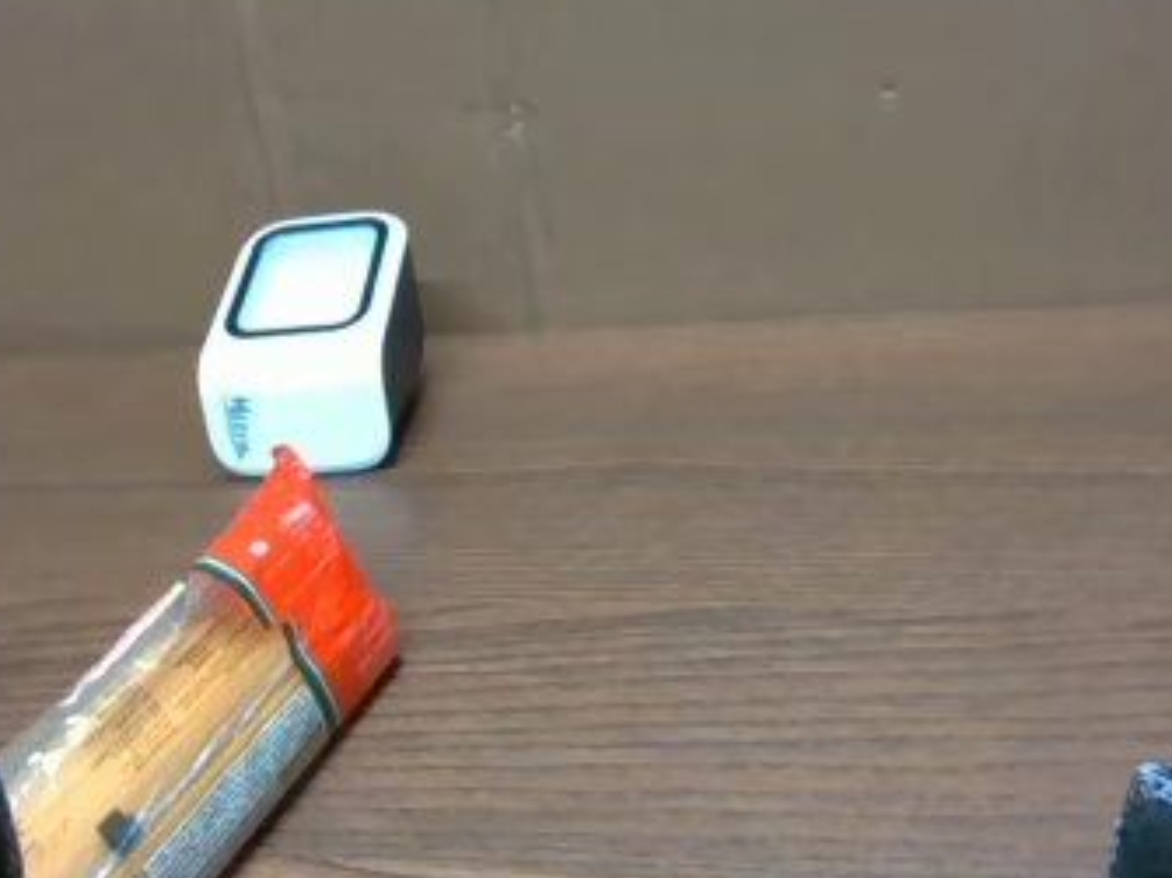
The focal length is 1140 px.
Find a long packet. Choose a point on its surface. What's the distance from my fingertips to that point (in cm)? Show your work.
Where the fingertips would meet: at (554, 828), depth ≈ 9.5 cm
Long packet: at (152, 767), depth ≈ 29.7 cm
Forward = object depth − fingertip depth = 29.7 − 9.5 = 20.2 cm
Right of the fingertips ≈ -10.6 cm
Down from the fingertips ≈ 5.9 cm
Distance = √(forward² + right² + down²) = √(20.2² + (-10.6)² + 5.9²) = 23.6 cm
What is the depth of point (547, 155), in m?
0.622
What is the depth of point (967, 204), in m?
0.583
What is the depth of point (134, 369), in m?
0.698
